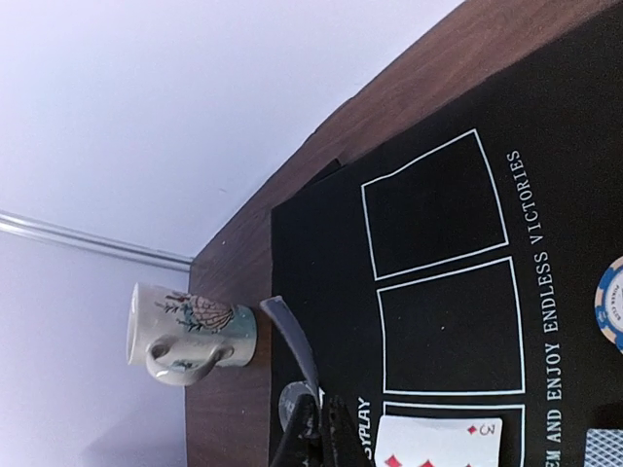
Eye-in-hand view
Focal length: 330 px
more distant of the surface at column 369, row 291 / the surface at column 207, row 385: surface at column 207, row 385
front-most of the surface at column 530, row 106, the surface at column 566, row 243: surface at column 566, row 243
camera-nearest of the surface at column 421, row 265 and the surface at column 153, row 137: surface at column 421, row 265
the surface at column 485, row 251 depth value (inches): 6.5
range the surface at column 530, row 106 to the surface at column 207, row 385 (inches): 20.6
